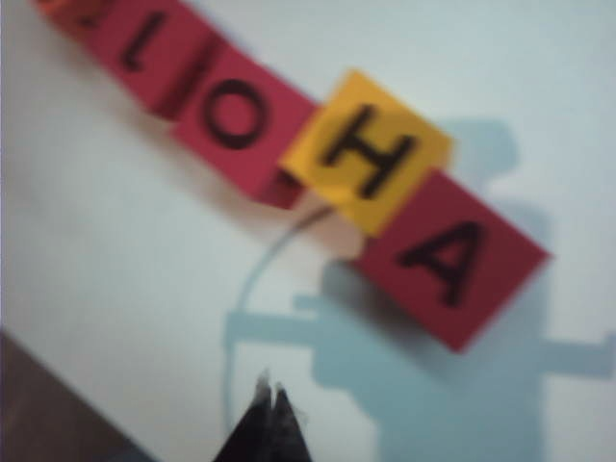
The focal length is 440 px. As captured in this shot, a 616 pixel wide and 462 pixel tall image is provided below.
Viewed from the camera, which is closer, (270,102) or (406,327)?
(270,102)

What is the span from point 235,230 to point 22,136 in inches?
6.37

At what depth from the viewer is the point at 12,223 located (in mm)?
283

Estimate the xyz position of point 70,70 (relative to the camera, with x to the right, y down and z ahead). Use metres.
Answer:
(-0.150, -0.098, 0.273)

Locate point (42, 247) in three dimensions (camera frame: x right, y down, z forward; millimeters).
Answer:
(-170, 11, 276)

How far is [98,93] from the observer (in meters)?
0.27

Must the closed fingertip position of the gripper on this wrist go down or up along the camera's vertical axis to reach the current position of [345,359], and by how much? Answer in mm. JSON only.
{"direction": "down", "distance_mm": 29}

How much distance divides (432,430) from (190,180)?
0.18 metres

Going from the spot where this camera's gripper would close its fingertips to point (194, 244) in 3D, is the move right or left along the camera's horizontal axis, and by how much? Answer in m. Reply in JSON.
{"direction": "left", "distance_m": 0.058}

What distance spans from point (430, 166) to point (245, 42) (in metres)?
0.14

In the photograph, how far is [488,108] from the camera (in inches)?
8.10

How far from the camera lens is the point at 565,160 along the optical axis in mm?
197

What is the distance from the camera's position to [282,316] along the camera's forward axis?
0.759ft

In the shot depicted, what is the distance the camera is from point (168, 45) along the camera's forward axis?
19.5cm

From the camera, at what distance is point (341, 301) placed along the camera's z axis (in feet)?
0.73

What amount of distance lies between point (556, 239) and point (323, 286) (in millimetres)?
110

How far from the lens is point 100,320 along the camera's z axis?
10.34 inches

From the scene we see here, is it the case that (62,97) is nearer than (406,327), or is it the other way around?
(406,327)

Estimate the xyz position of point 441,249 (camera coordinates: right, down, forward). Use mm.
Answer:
(47, 7, 163)

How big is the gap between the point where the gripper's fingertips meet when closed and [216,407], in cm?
16.3

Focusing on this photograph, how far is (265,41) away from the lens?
0.778 ft

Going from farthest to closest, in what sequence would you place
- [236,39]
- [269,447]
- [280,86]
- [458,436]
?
[236,39]
[458,436]
[280,86]
[269,447]

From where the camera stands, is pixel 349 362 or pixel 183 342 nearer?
pixel 349 362

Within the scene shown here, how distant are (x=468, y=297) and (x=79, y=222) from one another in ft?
0.75

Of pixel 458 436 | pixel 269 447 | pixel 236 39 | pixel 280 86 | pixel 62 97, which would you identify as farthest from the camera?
pixel 62 97

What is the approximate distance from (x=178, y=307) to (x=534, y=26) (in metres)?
0.23

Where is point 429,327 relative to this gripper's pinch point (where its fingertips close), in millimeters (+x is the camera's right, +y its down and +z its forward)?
(52, -1, 68)
